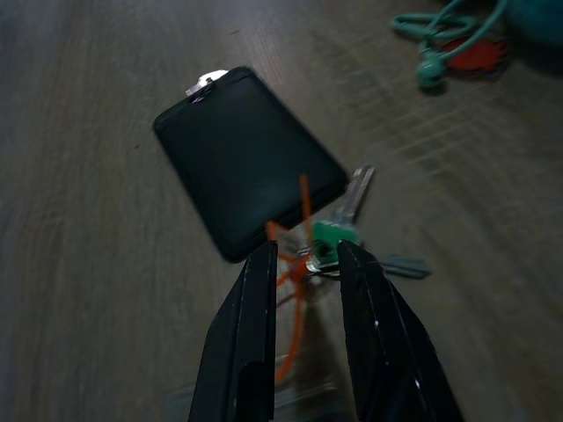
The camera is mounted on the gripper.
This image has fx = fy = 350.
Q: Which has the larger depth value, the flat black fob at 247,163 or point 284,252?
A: The flat black fob at 247,163.
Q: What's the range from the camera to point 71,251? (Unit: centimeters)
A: 18.3 centimeters.
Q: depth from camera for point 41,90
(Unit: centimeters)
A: 26.8 centimeters.
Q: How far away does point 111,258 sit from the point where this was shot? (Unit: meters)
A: 0.173 meters.
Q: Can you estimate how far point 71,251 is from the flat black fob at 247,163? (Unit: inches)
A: 4.1 inches.
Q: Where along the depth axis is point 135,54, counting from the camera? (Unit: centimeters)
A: 25.6 centimeters.
